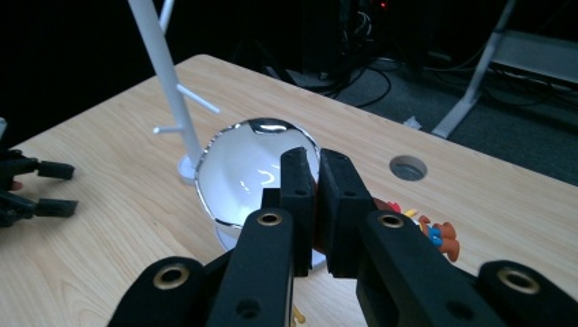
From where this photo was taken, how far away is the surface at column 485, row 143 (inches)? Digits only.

53.1

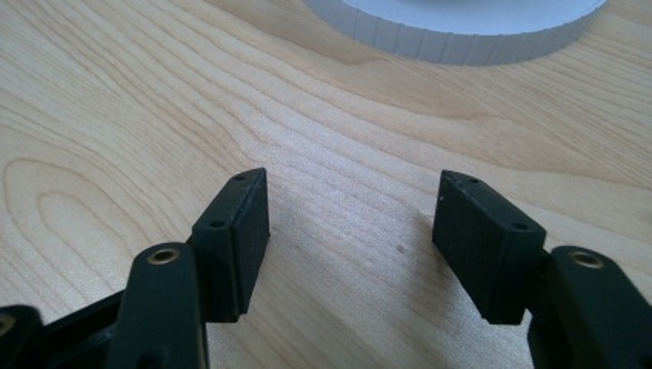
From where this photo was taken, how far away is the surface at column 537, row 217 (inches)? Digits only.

4.4

